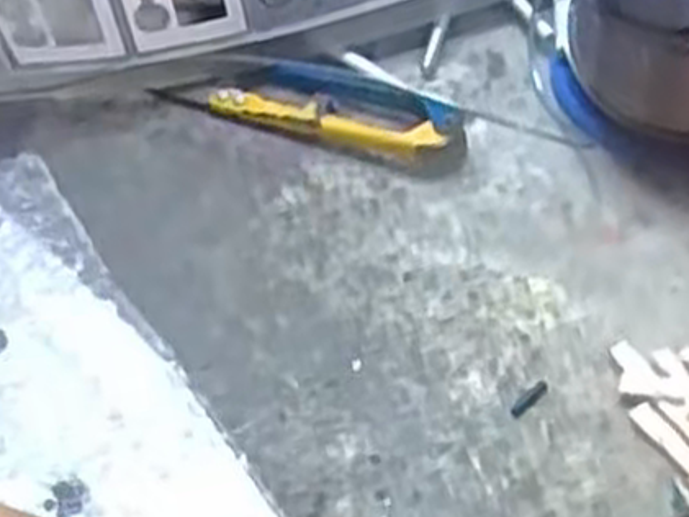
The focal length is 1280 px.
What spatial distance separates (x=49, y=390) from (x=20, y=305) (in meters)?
0.03

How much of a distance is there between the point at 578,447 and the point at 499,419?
1.8 cm

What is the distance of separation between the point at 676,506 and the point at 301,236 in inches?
4.34

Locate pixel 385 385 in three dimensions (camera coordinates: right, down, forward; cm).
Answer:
(0.9, 2.9, 28.9)

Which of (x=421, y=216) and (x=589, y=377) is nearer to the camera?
(x=589, y=377)

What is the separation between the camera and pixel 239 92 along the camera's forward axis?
0.34 m

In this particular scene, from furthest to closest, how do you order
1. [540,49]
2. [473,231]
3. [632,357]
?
[540,49] > [473,231] > [632,357]

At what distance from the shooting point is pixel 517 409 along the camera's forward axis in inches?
11.11

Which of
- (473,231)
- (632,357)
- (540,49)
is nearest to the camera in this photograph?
(632,357)

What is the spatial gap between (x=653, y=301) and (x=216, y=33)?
0.13 meters

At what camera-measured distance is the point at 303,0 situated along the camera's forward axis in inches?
13.18

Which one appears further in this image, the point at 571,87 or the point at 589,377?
the point at 571,87

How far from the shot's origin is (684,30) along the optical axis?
0.29 meters

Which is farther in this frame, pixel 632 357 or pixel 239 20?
pixel 239 20

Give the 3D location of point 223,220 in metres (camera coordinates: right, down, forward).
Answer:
(-0.030, -0.010, 0.322)

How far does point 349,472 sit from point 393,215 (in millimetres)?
72

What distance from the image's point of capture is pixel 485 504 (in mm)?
270

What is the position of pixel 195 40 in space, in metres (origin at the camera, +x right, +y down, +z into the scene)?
(-0.039, -0.057, 0.336)

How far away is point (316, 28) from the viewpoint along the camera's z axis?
0.34 metres

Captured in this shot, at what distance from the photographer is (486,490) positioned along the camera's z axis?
0.893 ft

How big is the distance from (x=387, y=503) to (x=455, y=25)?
0.14 meters

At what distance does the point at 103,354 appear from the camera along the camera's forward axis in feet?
0.89

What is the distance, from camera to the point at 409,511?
270 mm
